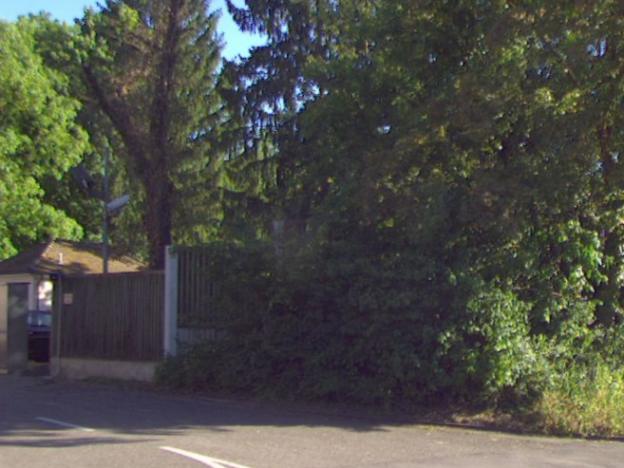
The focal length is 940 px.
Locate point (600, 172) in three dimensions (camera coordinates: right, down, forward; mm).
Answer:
(5006, -1031, 16294)

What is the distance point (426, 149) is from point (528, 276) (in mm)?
2608

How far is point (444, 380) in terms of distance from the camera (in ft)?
46.2

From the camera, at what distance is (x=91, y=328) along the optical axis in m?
19.3

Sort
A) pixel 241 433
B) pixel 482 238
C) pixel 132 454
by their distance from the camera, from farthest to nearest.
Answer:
pixel 482 238 > pixel 241 433 > pixel 132 454

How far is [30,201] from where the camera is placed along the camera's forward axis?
176 feet

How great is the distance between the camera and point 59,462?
389 inches

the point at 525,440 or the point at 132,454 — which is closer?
the point at 132,454

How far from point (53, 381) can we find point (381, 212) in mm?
7752

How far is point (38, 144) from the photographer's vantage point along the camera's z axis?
55918 mm

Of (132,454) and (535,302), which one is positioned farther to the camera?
(535,302)

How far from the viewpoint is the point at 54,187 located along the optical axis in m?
62.8

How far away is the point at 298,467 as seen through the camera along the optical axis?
10.1 metres

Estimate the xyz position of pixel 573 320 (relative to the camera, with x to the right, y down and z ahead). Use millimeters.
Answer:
(4304, 1360, 15234)

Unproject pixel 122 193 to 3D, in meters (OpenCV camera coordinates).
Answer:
(-3.92, -0.78, 20.05)

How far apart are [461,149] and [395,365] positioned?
3.50m

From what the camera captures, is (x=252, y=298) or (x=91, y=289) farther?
(x=91, y=289)

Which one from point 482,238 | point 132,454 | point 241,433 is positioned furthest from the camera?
point 482,238

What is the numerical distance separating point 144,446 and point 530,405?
6.33 metres

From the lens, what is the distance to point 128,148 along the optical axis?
20.3 meters

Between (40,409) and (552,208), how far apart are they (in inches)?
373

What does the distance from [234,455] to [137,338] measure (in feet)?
26.7

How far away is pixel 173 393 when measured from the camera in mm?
16370
